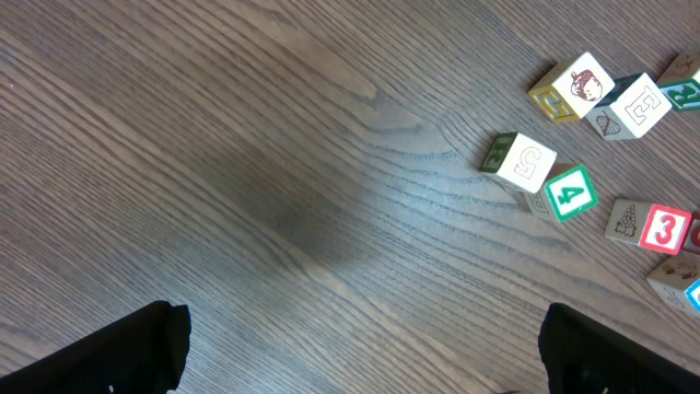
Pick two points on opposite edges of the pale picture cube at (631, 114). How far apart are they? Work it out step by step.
True size ≈ 3.4 cm
Opposite edges: (611, 92), (648, 131)
Apparent size = √((648 - 611)² + (131 - 92)²) = 54 px
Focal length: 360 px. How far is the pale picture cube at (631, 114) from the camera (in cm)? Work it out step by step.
Depth = focal length · true size / apparent size = 360 · 3.4 / 54 = 22.7 cm
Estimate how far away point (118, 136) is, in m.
0.239
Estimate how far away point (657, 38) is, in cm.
25.2
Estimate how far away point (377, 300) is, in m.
0.262
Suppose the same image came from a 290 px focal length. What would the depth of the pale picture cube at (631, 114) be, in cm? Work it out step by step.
Depth = focal length · true size / apparent size = 290 · 3.4 / 54 = 18.3 cm
